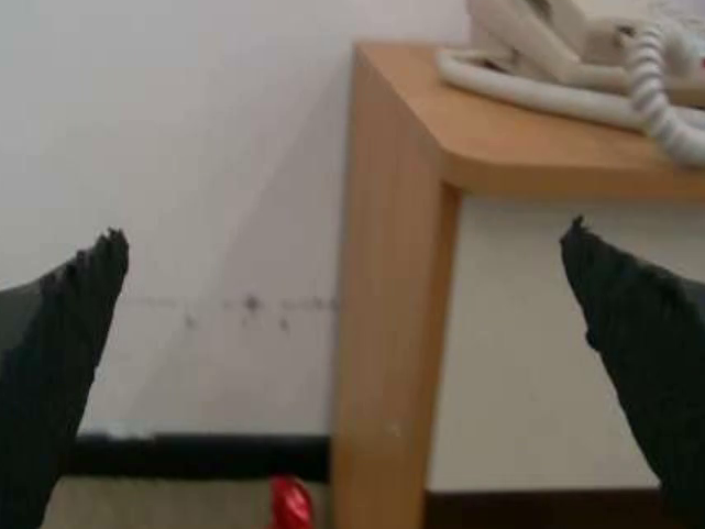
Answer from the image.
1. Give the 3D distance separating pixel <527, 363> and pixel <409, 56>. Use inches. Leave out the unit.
10.8
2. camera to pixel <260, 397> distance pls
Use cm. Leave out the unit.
69.8
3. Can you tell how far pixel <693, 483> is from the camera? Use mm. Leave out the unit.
94
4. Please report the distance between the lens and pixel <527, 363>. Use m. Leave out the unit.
0.328
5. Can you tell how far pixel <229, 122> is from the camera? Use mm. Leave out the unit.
579
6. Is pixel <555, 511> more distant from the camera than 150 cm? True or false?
False
